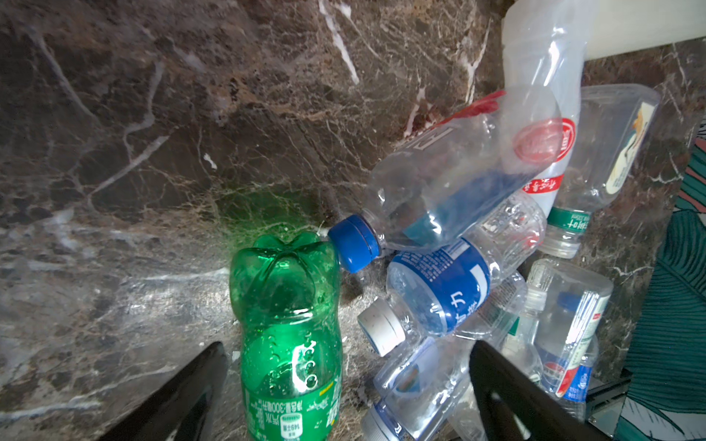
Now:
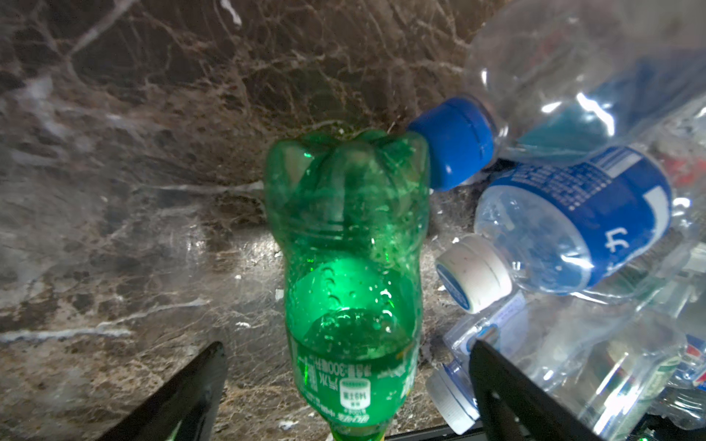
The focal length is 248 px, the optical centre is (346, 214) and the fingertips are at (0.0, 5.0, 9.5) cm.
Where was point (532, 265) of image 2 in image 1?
[418, 317]
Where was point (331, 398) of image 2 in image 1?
[274, 432]
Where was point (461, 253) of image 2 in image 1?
[371, 311]
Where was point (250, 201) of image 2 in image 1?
[215, 283]
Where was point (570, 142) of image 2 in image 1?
[423, 242]
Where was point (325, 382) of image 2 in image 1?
[270, 420]
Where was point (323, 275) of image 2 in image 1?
[268, 340]
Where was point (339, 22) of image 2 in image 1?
[283, 164]
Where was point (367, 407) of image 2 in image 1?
[300, 435]
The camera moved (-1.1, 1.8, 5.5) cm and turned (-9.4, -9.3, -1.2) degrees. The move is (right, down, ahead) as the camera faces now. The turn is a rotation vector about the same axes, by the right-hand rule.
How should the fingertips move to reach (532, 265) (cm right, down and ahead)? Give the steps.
Match in image 1: (418, 317)
Lens distortion: small
With the camera's turn undone = (418, 317) rotated by (9.4, 9.3, 1.2) degrees = (457, 278)
Parallax in x = 457 - 532 = -75 px
Pixels from centre = 457 - 346 = 111 px
Depth = (focal length · move right - pixels from centre · move ahead) / parallax = (248 · (-1.1) - 111 · 5.5) / (-75) = (-272.8 - 610.5) / (-75) = -883.3 / (-75) = 11.8 cm
Right of the camera = (x - centre x) · depth / focal length = (532 - 346) · 11.8 / 248 = 8.9 cm
Down from the camera = (y - centre y) · depth / focal length = (265 - 214) · 11.8 / 248 = 2.4 cm
From the fingertips = (right, down, depth) - fingertips = (8.9, 2.4, 11.8) - (0.0, 5.0, 9.5) = (8.9, -2.6, 2.3) cm
Is that point where the fingertips would close? no
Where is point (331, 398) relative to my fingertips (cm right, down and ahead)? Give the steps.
Match in image 1: (274, 432)
Lens distortion: small, but non-square pixels can throw off triangulation
Depth ≈ 9.2 cm
Right of the camera ≈ -0.6 cm
Down from the camera ≈ 6.5 cm
From the fingertips = (right, down, depth) - fingertips = (-0.6, 6.5, 9.2) - (0.0, 5.0, 9.5) = (-0.6, 1.5, -0.3) cm
Is that point where the fingertips would close? maybe
